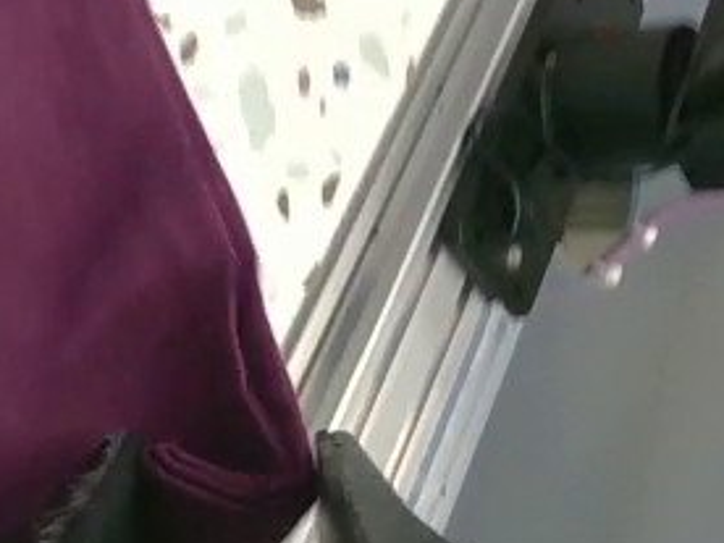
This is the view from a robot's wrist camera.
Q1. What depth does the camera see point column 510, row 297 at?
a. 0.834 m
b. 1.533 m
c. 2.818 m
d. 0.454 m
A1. d

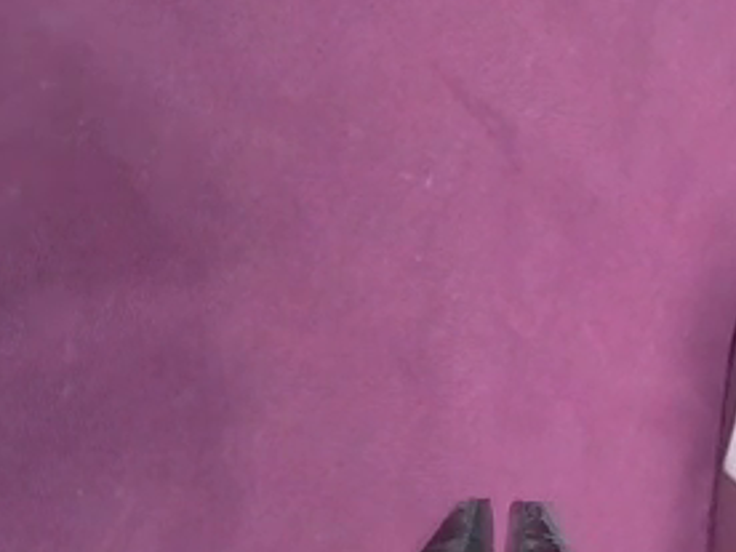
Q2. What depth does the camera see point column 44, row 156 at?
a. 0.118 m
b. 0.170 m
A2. b

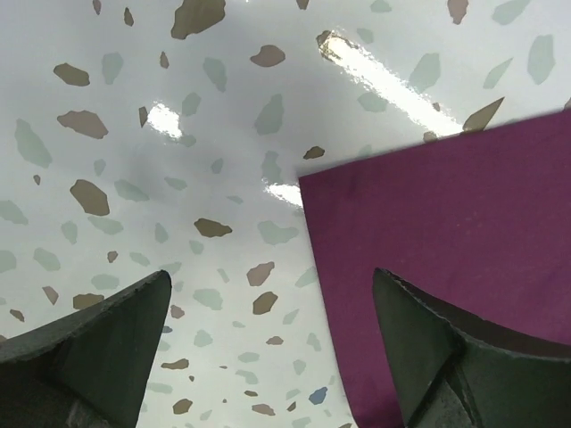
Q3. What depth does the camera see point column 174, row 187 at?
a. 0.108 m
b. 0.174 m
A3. b

